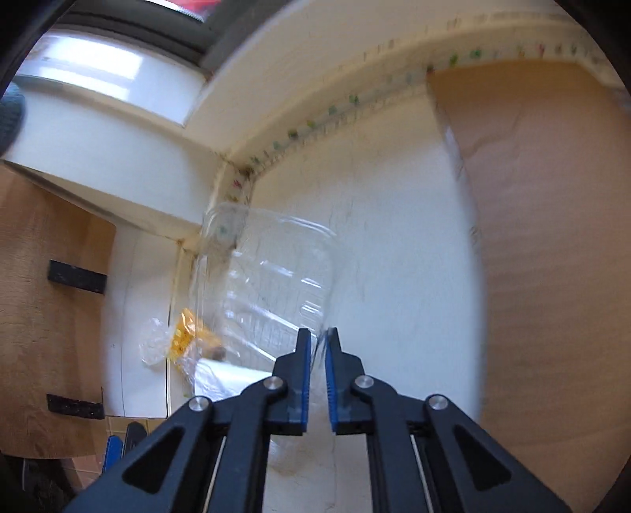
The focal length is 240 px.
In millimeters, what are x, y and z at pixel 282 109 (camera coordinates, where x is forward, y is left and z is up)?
(202, 34, 163)

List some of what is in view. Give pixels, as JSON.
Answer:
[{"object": "brown wooden board", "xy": [552, 237]}]

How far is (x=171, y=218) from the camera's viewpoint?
0.791ft

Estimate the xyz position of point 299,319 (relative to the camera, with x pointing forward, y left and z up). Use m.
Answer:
(0.170, 0.012, -0.034)

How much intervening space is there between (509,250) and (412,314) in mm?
61

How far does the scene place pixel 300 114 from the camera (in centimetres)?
20.4

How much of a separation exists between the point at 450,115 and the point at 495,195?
0.07 meters

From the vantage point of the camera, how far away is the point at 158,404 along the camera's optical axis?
0.25m

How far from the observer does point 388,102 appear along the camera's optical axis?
0.531 feet

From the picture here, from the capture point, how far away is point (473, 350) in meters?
0.09

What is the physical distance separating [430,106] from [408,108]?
0.02 m

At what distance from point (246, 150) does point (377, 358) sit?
262mm

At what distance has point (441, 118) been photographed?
11.9 cm

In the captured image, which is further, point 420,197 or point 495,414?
point 420,197

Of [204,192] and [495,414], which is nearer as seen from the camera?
[495,414]

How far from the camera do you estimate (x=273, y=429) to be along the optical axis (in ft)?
0.22

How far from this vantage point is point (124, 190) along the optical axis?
187 millimetres

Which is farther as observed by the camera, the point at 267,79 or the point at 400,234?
the point at 267,79
